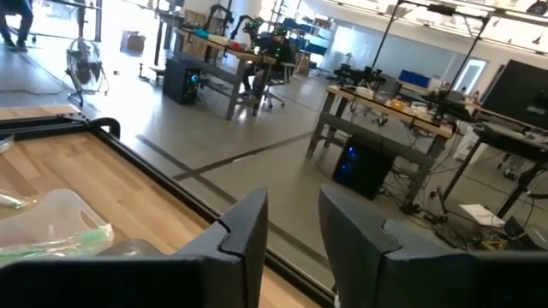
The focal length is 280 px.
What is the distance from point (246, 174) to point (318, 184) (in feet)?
2.406

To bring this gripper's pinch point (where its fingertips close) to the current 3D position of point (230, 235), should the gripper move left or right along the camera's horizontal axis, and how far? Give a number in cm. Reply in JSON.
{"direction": "left", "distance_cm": 2.1}

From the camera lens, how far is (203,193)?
6.659ft

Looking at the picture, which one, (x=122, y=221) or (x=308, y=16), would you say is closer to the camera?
(x=122, y=221)

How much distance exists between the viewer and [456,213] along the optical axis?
2.779 meters

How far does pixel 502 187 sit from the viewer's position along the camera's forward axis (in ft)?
12.721

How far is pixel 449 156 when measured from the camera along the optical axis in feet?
10.989

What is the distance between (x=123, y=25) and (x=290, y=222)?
4.035m

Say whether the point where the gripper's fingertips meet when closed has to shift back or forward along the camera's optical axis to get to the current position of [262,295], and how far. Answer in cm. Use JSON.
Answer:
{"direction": "forward", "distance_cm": 31.9}

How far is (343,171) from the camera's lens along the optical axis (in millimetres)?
2792

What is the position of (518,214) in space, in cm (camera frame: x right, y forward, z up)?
(252.9, 284.3, -64.6)

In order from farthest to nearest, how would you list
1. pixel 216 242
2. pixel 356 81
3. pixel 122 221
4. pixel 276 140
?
pixel 276 140 > pixel 356 81 > pixel 122 221 > pixel 216 242

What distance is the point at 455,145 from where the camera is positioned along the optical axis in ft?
10.947

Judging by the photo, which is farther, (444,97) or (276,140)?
(276,140)

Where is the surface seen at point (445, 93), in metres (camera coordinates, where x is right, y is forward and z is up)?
(1.761, 2.818, 0.589)

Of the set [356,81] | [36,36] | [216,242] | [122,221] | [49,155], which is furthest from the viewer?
[36,36]

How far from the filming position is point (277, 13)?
172.95 inches

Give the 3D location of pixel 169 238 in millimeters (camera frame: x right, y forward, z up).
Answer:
(-177, 478, -149)

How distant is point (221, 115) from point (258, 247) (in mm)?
3581

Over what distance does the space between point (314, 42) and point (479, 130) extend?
291.9cm

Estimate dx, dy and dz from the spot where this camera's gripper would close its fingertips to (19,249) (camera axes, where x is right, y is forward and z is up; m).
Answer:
(-0.302, 0.210, -0.094)

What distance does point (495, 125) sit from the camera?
2425 mm

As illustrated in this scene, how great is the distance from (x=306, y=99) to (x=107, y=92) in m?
3.173

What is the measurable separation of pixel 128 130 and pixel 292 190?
62.43 inches

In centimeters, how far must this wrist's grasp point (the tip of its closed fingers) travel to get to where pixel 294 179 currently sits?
255.7

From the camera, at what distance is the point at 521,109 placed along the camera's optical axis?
89.85 inches

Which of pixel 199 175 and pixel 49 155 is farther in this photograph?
pixel 199 175
